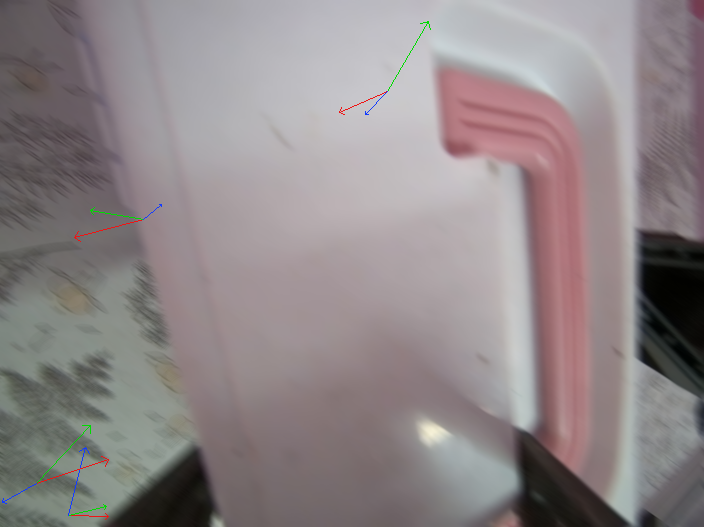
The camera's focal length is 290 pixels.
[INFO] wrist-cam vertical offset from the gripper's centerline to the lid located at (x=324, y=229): 69 millimetres up
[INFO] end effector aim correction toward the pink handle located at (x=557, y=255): 58 millimetres right and 53 millimetres up
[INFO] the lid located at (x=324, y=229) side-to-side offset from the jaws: 8 millimetres left
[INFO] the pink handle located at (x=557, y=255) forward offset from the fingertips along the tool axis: 19 millimetres
